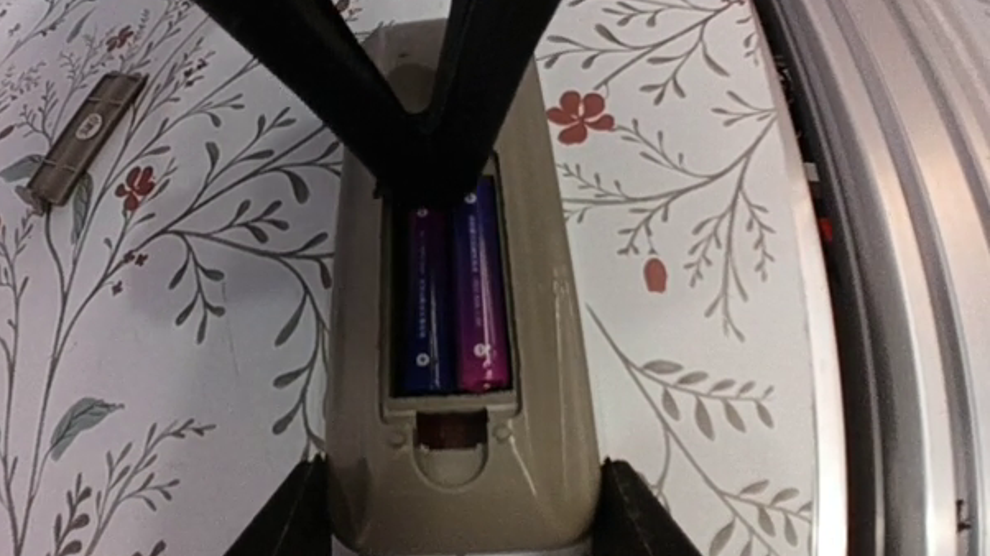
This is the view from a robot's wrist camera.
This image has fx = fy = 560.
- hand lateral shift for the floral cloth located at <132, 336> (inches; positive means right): -3
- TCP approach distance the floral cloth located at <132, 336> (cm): 4
